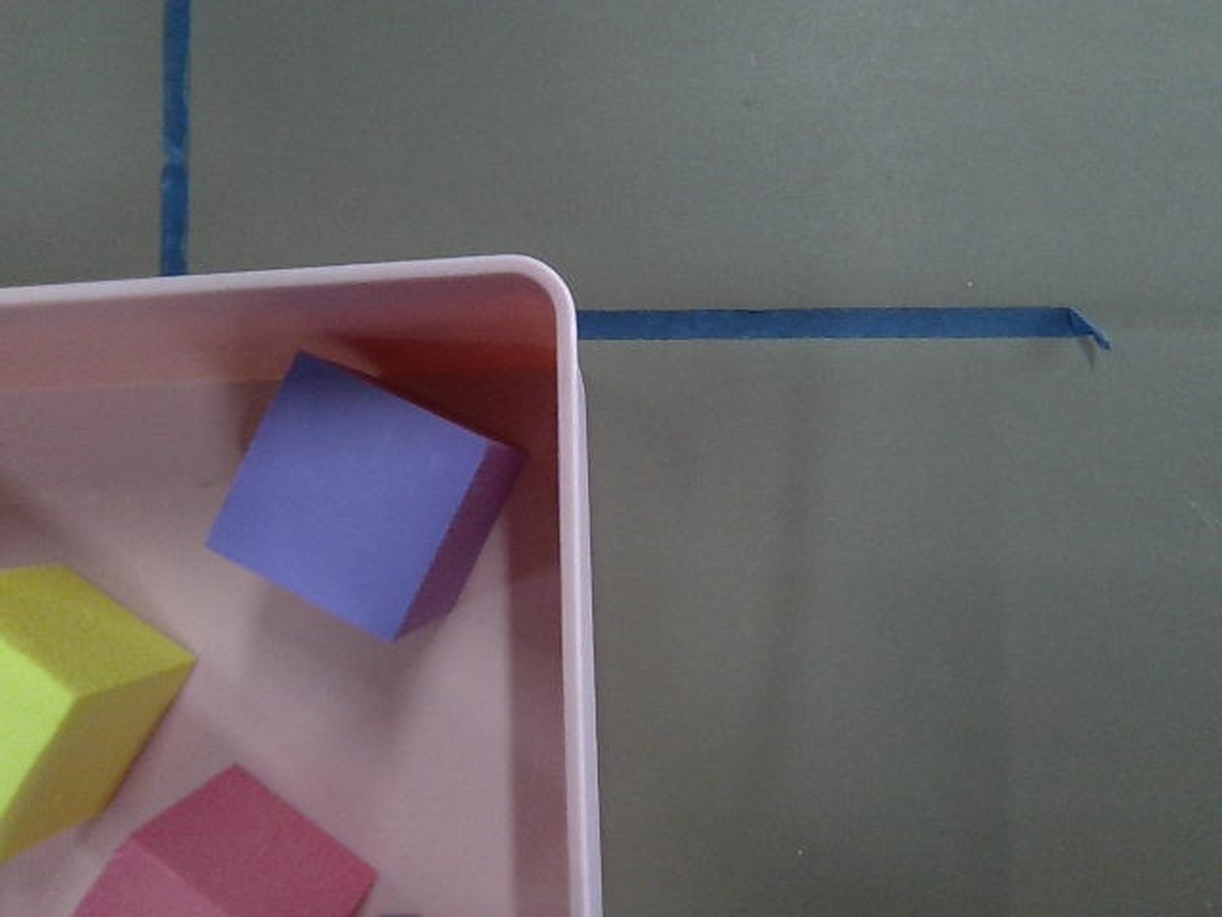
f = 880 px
Operator: If this picture were rotated 90 degrees counterclockwise, which of the yellow block at pixel (x=90, y=679) or the purple block at pixel (x=363, y=505) would be further left?
Robot: The purple block
Operator: If a pointer moved straight across the picture from right to left, would it pass the purple block at pixel (x=363, y=505) before the yellow block at pixel (x=90, y=679)?
Robot: Yes
Operator: If the image is covered over from the bottom upward, is the purple block at pixel (x=363, y=505) hidden before the yellow block at pixel (x=90, y=679)?
Robot: No
Operator: In standard pixel coordinates, does the purple block at pixel (x=363, y=505) have a smaller x-coordinate than the yellow block at pixel (x=90, y=679)?
Robot: No
